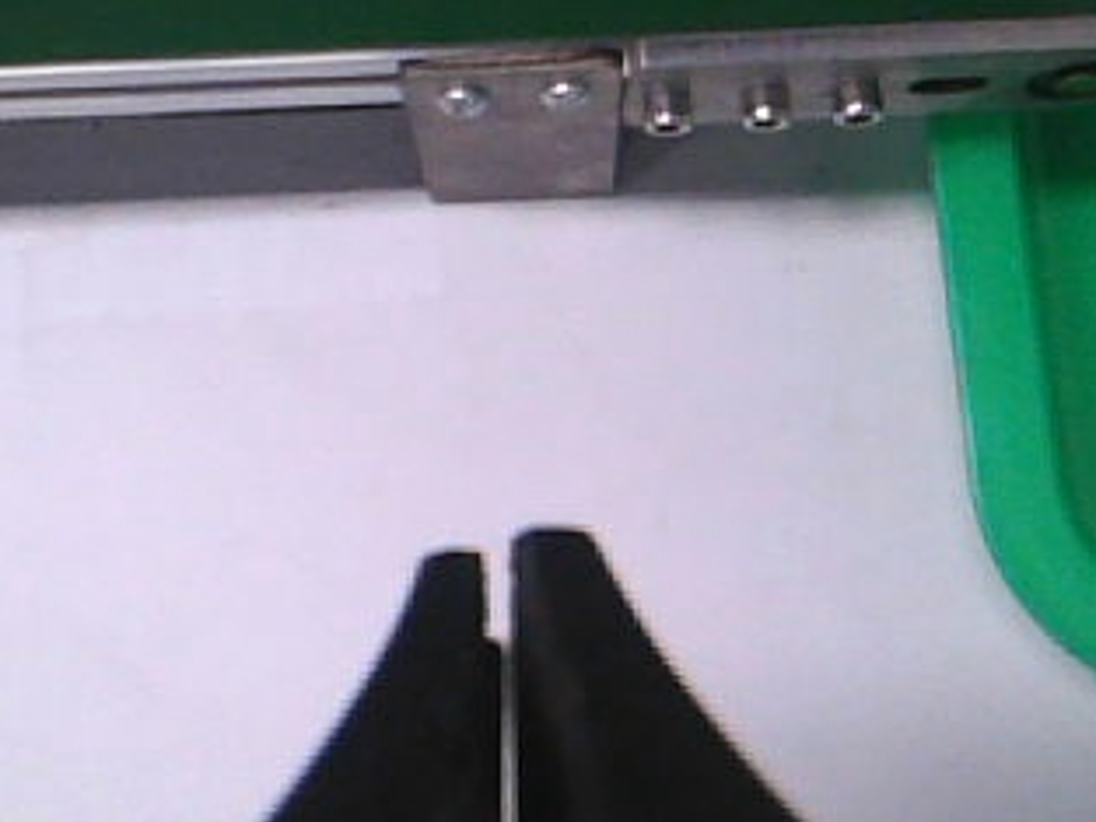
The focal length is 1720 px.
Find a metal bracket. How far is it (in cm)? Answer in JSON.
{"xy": [505, 124], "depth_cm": 26.8}
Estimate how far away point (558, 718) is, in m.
0.089
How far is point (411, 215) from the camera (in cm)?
31.5
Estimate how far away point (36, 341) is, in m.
0.309
